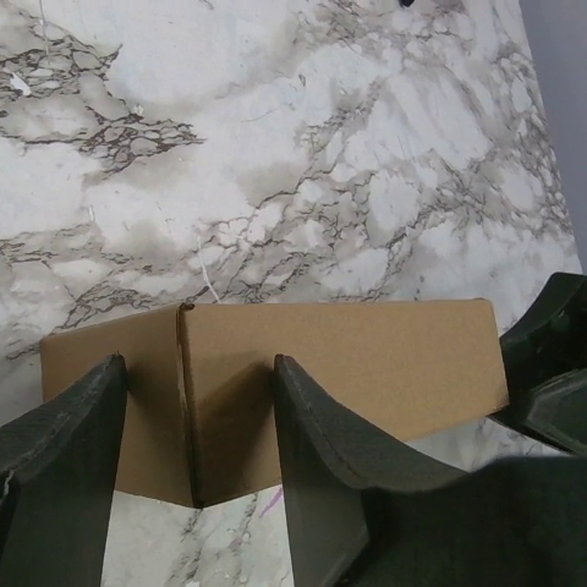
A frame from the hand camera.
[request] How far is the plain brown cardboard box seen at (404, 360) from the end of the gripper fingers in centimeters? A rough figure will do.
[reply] 8cm
